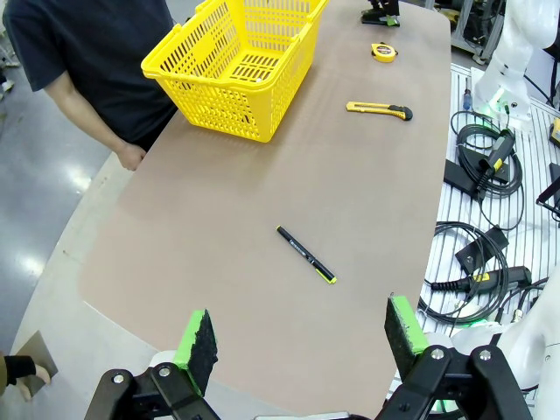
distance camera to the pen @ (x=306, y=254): 51.3 cm.
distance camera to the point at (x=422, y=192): 55.2 cm.
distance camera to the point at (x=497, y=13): 156.3 cm.
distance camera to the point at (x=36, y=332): 132.2 cm.
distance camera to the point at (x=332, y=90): 67.5 cm.
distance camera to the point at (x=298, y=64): 57.6 cm.
